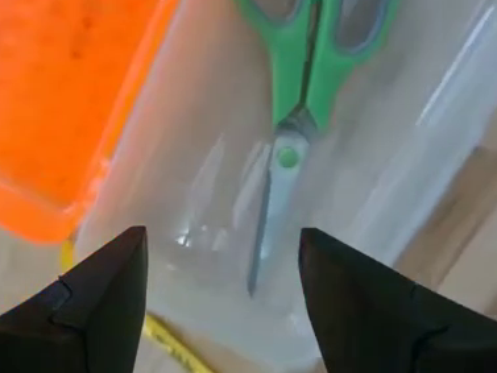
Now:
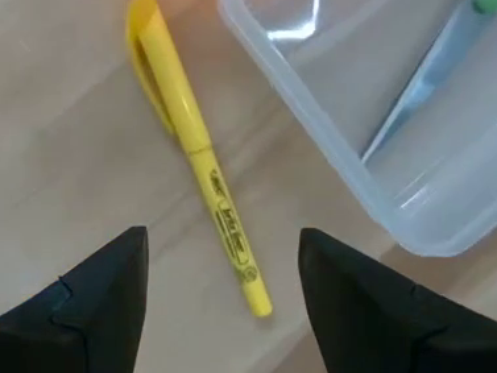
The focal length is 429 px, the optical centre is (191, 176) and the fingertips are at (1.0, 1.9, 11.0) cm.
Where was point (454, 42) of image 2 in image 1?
[280, 197]
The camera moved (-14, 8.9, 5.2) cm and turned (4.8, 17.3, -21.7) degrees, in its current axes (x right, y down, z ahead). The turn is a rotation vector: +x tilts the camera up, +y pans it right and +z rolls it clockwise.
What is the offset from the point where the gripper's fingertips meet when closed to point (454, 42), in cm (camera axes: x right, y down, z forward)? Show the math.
Match in image 1: (280, 197)
Lens distortion: small
Without the rotation = (280, 197) rotated by (-4.8, -17.3, 21.7) degrees = (131, 239)
Disparity in x = 131 - 454 = -323 px
Pixels from centre = 131 - 191 = -60 px
Depth = (focal length × move right - pixels from centre × move ahead) / disparity = (429 × (-14) - (-60) × 5.2) / (-323) = (-6006 - (-312)) / (-323) = -5694 / (-323) = 17.6 cm
Right of the camera ≈ 11.0 cm
Down from the camera ≈ -5.6 cm
From the fingertips = (right, down, depth) - fingertips = (11.0, -5.6, 17.6) - (1.0, 1.9, 11.0) = (10.0, -7.5, 6.6) cm
Between the fingers? no
